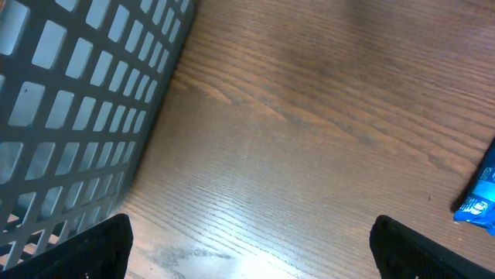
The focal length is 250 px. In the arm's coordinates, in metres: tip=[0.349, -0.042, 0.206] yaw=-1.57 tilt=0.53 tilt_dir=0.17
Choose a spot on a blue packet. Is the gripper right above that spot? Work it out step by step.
Blue packet: at (475, 212)
Spot straight below the gripper: (266, 178)
Gap right in the image ~ 0.225 m
Gap up in the image ~ -0.030 m
Image right, in the arm's axes = (cos(yaw), sin(yaw)) = (cos(-1.57), sin(-1.57)) = (0.001, -1.000)
Image up, in the arm's axes = (-sin(yaw), cos(yaw)) = (1.000, 0.001)
Move = gap right * image right + gap up * image up = 0.225 * (0.001, -1.000) + (-0.030) * (1.000, 0.001) = (-0.030, -0.225) m
Target = tip + move = (0.349, -0.042) + (-0.030, -0.225) = (0.319, -0.267) m
Distance to move = sqrt((-0.030)**2 + (-0.225)**2) = 0.227 m
Lined up (within 0.02 m)? 0.227 >= 0.02, so no
